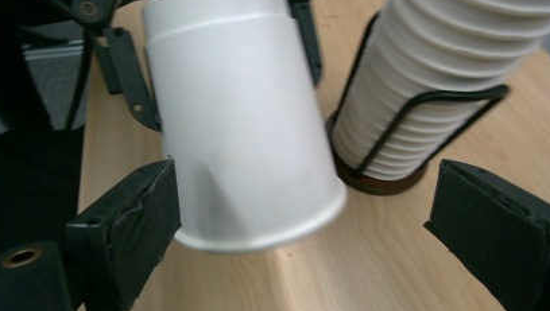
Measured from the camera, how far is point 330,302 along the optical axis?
0.721 ft

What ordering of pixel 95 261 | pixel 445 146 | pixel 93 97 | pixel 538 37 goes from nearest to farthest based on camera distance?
pixel 95 261
pixel 538 37
pixel 445 146
pixel 93 97

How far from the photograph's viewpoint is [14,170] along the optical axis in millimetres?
267

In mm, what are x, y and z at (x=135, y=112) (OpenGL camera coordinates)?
(-48, 15, -100)

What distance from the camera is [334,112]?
302mm

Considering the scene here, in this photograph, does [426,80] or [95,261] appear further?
[426,80]

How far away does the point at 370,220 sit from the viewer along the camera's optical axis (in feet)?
0.846

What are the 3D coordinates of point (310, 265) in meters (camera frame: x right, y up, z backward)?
(0.029, -0.088, -0.233)

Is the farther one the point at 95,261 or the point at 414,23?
the point at 414,23

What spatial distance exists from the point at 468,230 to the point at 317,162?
51 mm

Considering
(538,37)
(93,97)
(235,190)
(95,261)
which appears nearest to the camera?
(95,261)

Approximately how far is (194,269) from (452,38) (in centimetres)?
22.6

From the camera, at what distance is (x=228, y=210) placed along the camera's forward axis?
9.6 centimetres

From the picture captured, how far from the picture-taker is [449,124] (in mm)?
200

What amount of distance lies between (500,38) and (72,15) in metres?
0.181

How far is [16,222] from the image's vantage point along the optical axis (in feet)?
0.784

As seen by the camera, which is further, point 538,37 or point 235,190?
point 538,37

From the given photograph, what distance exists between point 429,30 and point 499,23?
1.17 inches

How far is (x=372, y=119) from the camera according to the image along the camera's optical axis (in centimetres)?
21.8

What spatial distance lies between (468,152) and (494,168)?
2.8cm

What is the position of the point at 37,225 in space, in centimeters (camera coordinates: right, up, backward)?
(-19.5, -5.8, -24.1)

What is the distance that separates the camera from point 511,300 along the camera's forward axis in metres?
0.075
